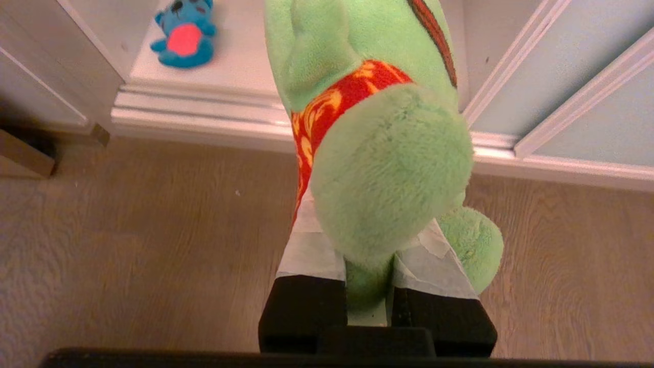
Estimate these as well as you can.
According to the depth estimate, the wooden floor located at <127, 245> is 681 mm from the camera.
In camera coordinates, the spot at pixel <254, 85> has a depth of 733 mm.
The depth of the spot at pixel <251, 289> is 661 mm.
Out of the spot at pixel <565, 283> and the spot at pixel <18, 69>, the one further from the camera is the spot at pixel <565, 283>.
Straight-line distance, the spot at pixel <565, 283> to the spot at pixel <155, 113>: 955 mm.
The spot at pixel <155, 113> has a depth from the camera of 715 mm.
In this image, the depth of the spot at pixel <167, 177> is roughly 737 mm.
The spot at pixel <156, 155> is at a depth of 755 mm.
